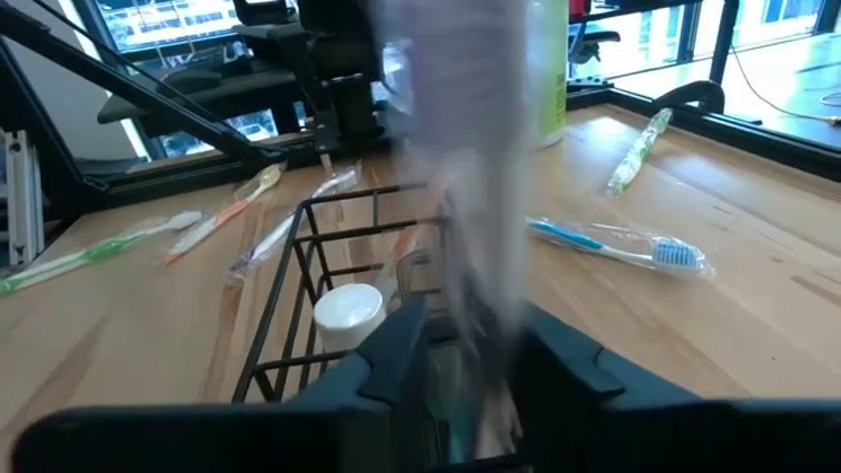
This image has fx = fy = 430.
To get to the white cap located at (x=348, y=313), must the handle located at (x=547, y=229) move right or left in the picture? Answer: Left.
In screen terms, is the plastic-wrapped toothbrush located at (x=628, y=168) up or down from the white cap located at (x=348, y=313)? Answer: Up.
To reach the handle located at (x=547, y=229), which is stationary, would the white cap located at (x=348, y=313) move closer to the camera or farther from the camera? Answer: Farther.
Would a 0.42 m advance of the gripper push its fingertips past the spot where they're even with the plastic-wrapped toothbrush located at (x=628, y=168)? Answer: Yes.
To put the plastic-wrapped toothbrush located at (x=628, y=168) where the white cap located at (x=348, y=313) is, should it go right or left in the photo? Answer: Left.
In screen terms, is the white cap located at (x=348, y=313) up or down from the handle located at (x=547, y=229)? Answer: Down.
